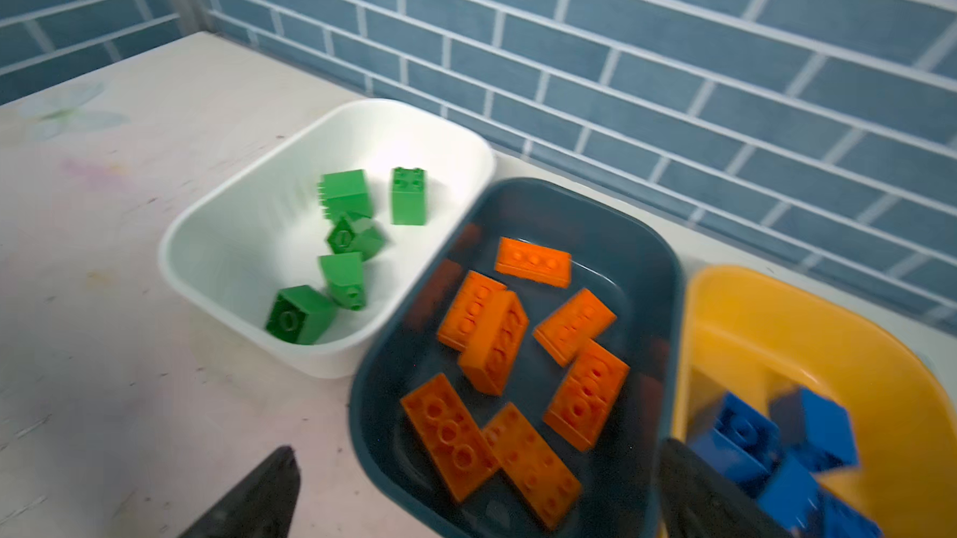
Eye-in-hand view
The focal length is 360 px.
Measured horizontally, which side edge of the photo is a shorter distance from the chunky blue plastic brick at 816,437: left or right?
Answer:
right
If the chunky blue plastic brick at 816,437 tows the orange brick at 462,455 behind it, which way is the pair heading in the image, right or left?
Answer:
right
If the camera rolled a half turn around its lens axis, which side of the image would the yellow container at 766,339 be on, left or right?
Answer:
left
